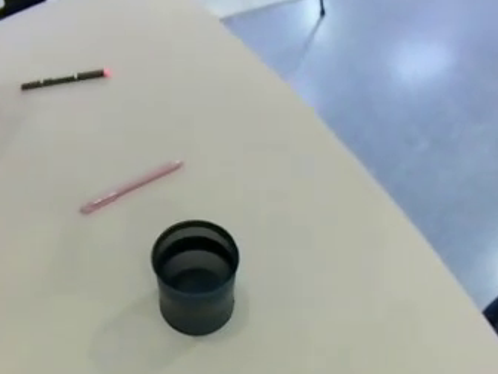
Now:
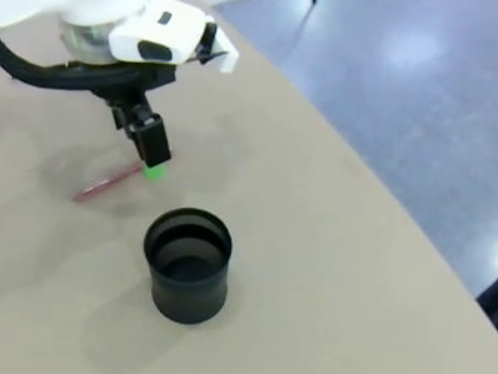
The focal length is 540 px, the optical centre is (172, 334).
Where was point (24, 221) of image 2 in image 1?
[33, 233]
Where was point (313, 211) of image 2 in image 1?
[320, 224]
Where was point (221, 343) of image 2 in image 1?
[228, 355]
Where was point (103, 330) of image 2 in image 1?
[110, 341]
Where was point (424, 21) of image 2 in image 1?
[432, 34]
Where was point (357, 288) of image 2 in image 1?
[364, 301]
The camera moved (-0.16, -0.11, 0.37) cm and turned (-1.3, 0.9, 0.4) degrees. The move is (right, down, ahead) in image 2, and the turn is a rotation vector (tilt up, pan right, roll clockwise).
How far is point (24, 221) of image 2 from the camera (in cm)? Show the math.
Same point in image 1: (33, 233)
Lens distortion: too large to triangulate
Depth by eye ~ 62.9 cm
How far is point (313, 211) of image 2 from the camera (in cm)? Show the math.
Same point in image 1: (320, 224)
Lens distortion: too large to triangulate
Depth by eye ~ 61.5 cm
